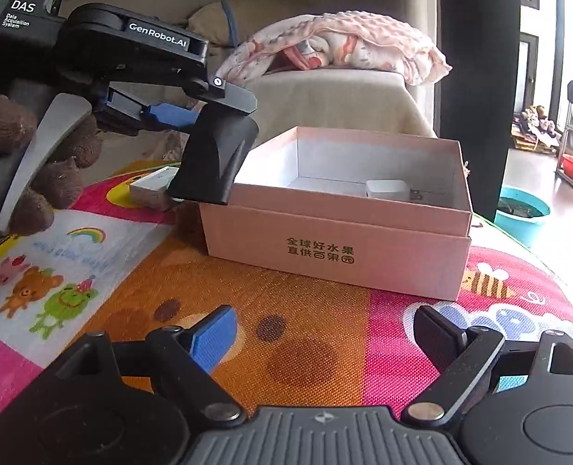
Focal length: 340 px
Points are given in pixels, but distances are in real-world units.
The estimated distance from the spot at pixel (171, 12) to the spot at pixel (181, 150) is 1046 mm.
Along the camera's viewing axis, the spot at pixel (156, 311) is 231 mm out.
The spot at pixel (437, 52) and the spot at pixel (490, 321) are 550 mm apart.
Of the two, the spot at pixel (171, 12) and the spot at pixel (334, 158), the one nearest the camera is the spot at pixel (334, 158).
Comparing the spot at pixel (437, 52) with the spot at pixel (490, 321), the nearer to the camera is the spot at pixel (490, 321).
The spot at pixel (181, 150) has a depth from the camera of 628 mm.
